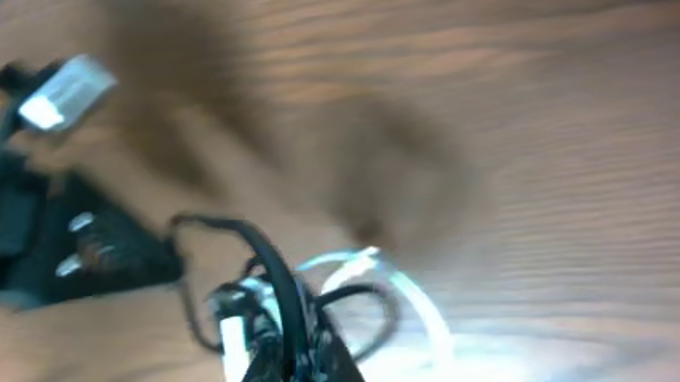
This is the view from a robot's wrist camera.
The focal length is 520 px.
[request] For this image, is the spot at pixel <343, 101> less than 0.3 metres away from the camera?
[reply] No
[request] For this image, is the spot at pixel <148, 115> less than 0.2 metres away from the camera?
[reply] No
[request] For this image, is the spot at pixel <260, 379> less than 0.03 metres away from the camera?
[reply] No
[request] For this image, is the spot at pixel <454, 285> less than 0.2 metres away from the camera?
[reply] No
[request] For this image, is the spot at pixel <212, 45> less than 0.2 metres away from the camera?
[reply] No
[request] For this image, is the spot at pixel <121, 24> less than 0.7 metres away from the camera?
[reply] Yes
